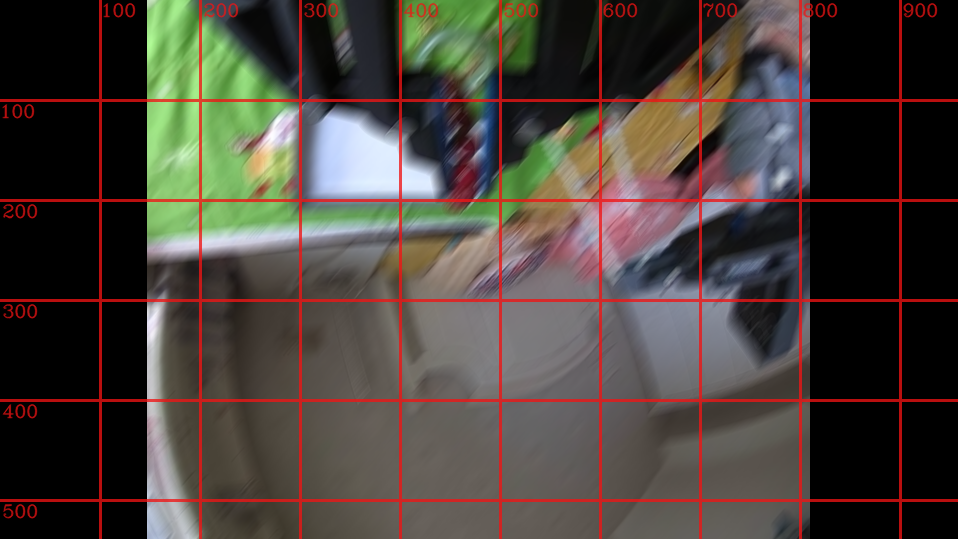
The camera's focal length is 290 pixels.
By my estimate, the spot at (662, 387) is 194 cm from the camera.
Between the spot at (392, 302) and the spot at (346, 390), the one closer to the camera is the spot at (346, 390).
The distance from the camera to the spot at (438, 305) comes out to 128 cm.
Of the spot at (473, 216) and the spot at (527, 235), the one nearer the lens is the spot at (473, 216).
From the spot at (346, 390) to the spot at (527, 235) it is 94 cm.
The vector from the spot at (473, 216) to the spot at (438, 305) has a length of 75 cm.
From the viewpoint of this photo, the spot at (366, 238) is 53 cm away.
